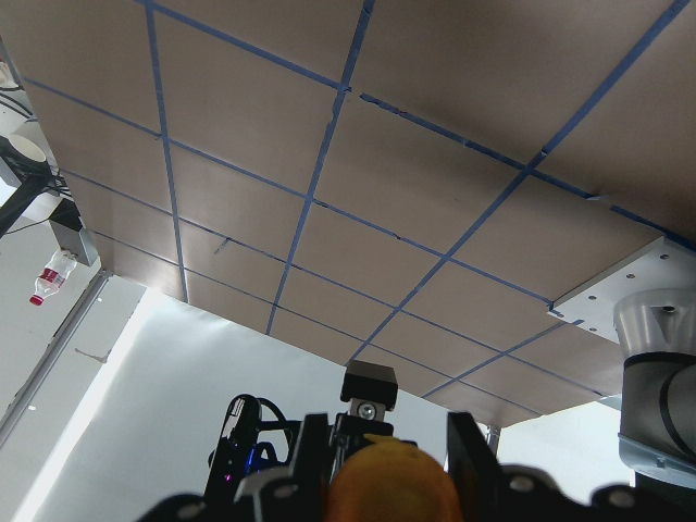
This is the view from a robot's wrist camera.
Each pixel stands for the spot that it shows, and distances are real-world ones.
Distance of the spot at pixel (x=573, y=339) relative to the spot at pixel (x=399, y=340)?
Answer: 38.2 centimeters.
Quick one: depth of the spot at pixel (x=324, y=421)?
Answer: 15.1 centimeters.
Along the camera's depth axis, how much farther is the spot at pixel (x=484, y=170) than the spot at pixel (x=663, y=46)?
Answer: 19.2 centimeters.
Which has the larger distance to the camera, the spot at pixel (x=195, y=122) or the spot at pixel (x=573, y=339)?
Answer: The spot at pixel (x=573, y=339).
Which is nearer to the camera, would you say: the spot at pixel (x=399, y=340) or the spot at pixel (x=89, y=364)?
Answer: The spot at pixel (x=399, y=340).
